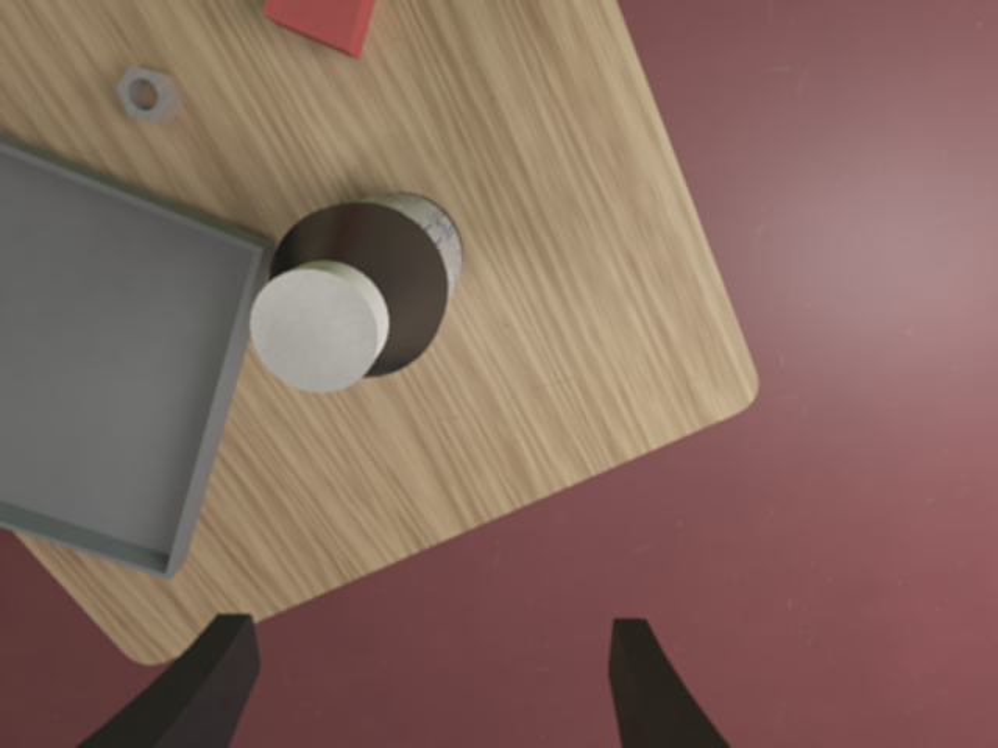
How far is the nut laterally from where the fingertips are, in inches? Estimate: 5.6in to the left.
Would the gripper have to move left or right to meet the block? Going by the photo, left.
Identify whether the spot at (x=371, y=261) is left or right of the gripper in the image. Should be left.
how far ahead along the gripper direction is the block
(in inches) Around 7.1in to go.
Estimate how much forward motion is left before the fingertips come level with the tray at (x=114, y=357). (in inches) 7.6in.
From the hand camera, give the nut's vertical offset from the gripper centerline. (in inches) Shift 4.0in up to line up.
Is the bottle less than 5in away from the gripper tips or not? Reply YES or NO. YES
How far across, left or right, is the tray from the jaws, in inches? I'd say 7.0in to the left.
